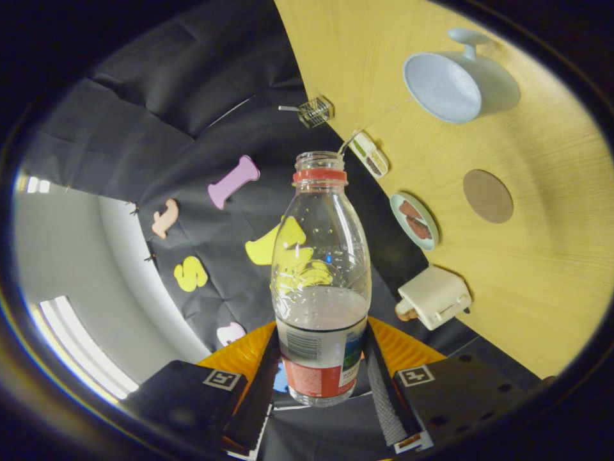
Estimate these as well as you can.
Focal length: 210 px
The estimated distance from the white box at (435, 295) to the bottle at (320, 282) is 50.7 cm.
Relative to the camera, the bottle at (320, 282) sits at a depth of 9.9 cm.
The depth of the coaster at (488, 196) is 18.8 cm.
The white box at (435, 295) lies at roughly 44.3 cm from the camera.
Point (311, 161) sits 10.7 cm from the camera.
